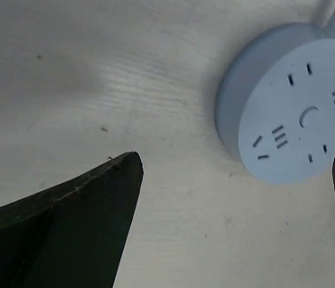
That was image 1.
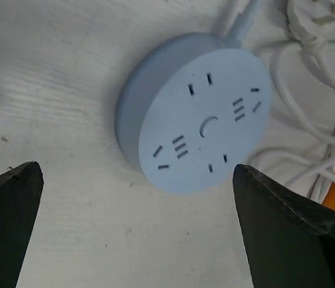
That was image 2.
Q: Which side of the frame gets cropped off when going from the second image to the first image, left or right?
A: right
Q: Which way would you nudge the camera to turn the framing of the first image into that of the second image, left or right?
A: right
